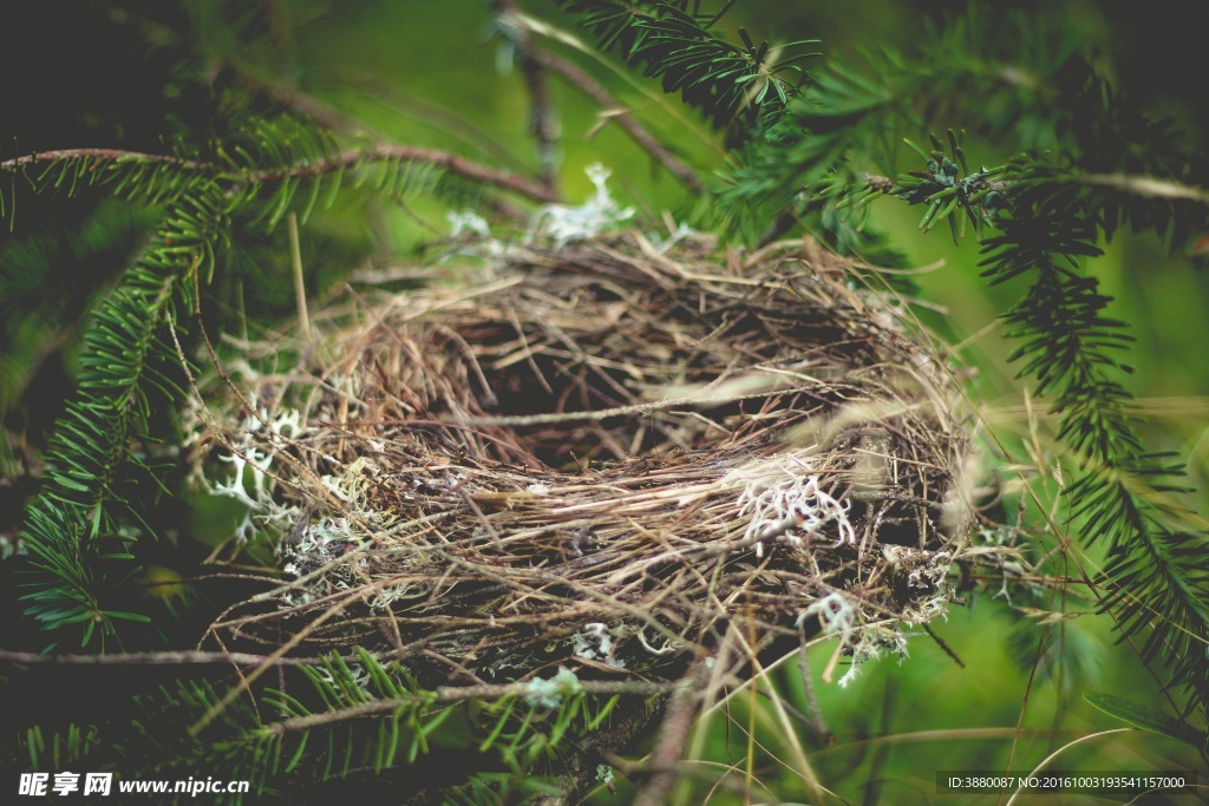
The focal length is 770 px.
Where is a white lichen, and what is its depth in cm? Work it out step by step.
Location: (788, 503)
Endpoints: (727, 476), (855, 533)
Apparent size = sqrt((855 - 727)**2 + (533 - 476)**2) = 140 px
Physical size ~ 2.0 cm
Distance from the camera = focal length * physical size / apparent size = 770 * 2.0 / 140 = 11.0 cm
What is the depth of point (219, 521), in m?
0.161
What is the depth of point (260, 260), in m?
0.162
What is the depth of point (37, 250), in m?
0.151
